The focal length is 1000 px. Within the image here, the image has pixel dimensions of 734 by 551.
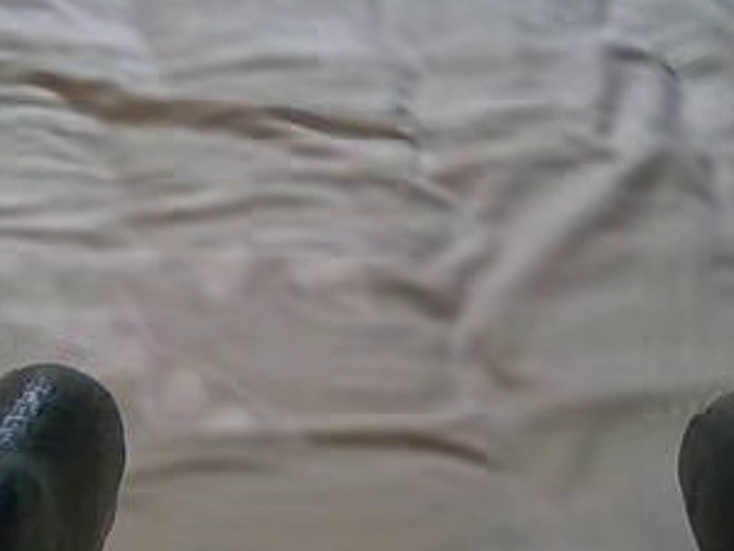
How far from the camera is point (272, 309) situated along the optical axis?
1.230 ft

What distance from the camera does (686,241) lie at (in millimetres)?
425

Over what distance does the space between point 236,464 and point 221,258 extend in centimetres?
11.1

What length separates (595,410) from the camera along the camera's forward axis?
343mm

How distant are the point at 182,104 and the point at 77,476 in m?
0.42

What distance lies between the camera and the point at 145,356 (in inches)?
13.80

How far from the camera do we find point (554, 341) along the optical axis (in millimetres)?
371

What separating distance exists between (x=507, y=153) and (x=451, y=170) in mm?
33

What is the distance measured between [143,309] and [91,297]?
0.072ft

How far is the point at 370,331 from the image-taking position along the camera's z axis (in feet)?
1.21

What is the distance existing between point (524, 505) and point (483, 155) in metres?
0.21

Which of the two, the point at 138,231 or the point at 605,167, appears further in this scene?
the point at 605,167

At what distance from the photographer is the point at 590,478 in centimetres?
31.8

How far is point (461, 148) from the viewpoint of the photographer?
47.6 centimetres

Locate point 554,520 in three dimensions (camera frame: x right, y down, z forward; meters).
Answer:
(0.058, 0.077, 0.304)

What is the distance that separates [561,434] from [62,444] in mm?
267

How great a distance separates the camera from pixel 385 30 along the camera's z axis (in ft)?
1.88

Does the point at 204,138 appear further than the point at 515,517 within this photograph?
Yes

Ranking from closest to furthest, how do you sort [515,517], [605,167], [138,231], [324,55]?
[515,517], [138,231], [605,167], [324,55]

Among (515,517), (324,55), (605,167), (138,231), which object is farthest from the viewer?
(324,55)

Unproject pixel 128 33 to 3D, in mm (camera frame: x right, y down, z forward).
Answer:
(-133, -132, 550)

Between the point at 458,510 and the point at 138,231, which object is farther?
the point at 138,231

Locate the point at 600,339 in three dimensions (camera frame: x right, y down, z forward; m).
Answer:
(0.087, 0.025, 0.374)
